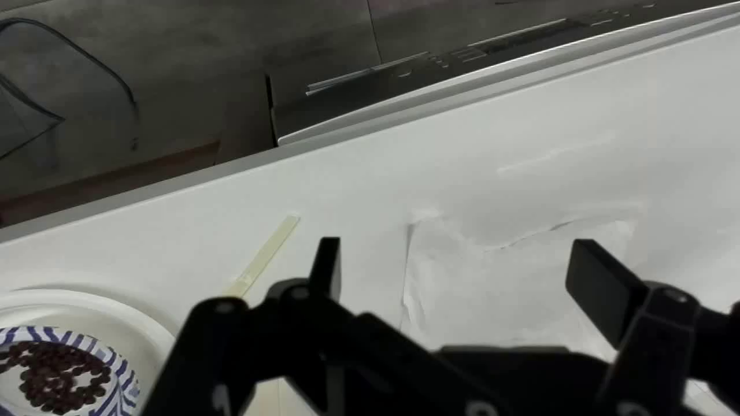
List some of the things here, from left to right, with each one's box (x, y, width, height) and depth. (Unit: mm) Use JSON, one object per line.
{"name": "white plate", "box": [0, 289, 175, 114], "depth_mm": 389}
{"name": "blue patterned bowl", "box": [0, 326, 140, 90], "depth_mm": 386}
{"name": "beige tape strip", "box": [223, 216, 77, 82], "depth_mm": 404}

